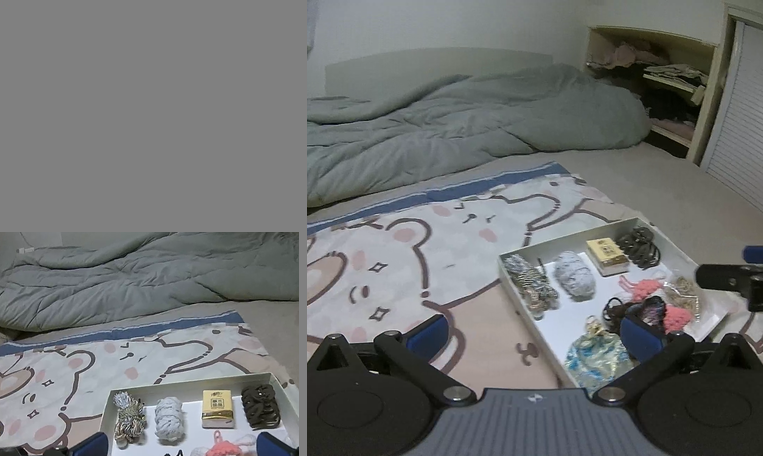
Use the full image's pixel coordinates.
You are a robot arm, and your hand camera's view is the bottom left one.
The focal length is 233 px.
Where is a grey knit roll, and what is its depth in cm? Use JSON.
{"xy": [170, 420], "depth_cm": 36.8}
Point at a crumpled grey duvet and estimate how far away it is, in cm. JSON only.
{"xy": [148, 279], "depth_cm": 80.5}
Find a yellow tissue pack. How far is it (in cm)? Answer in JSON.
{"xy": [217, 409], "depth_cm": 39.7}
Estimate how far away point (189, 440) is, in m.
0.380
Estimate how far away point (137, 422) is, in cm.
38.8
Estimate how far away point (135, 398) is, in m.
0.434
